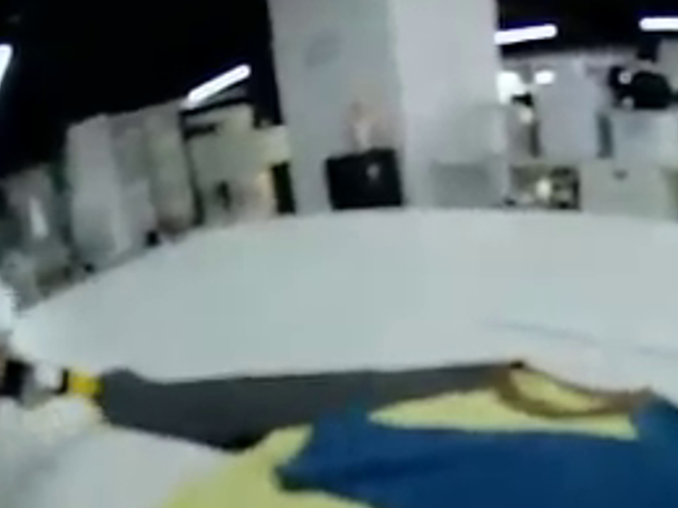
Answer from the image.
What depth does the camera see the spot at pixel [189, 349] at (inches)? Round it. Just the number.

28

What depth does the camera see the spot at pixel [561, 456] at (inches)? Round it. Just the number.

12

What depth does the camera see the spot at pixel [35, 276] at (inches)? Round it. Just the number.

202

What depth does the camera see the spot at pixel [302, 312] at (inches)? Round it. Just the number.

30

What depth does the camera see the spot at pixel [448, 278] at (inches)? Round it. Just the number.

30

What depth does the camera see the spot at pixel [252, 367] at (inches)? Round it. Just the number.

23

